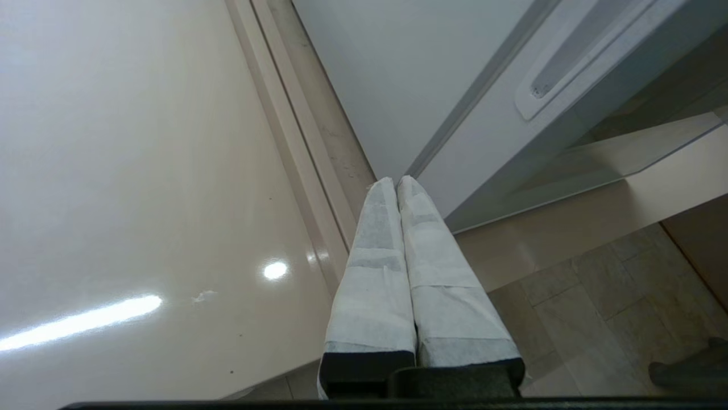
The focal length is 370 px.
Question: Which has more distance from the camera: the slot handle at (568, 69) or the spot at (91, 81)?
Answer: spot at (91, 81)

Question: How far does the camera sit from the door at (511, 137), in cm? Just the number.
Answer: 21.0

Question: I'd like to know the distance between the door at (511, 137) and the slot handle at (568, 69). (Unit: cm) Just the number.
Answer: 4.5

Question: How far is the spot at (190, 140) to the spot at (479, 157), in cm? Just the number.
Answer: 25.2

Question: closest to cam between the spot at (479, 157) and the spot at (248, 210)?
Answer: spot at (479, 157)

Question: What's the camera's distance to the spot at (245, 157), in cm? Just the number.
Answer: 34.2

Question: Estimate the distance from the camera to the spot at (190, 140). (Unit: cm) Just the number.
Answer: 33.4

